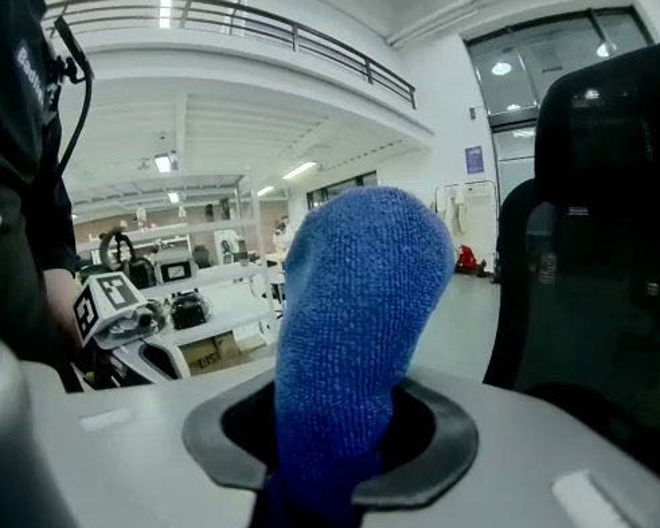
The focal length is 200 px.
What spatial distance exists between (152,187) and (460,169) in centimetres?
414.6

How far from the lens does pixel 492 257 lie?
2.661 meters

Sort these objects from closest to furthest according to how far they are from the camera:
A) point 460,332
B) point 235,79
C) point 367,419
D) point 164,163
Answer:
point 367,419, point 235,79, point 460,332, point 164,163

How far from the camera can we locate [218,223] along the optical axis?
56.96 inches

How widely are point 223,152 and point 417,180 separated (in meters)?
3.644

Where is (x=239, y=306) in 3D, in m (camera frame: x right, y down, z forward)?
(-0.902, 0.435, 1.931)

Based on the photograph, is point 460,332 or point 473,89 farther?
point 473,89

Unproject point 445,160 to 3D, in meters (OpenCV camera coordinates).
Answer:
(2.023, -1.802, 3.023)

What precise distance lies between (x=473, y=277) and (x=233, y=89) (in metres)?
3.997

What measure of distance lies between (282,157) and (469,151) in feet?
11.322

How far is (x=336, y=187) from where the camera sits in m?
5.750

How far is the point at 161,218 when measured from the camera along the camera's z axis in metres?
4.941

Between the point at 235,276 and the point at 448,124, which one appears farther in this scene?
the point at 448,124

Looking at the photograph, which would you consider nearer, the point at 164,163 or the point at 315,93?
the point at 315,93

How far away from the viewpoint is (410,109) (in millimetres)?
2547

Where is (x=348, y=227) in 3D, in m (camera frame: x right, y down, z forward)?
(0.006, -0.012, 0.064)

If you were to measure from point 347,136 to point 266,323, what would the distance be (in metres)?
3.290

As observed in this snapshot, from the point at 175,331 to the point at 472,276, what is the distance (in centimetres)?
399.3

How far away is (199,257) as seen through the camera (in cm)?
565.1

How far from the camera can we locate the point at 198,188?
5.762 feet

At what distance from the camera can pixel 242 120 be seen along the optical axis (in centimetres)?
226.1

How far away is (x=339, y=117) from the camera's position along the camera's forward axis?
213.0 centimetres

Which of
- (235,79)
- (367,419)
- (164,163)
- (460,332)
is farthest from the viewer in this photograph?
(164,163)
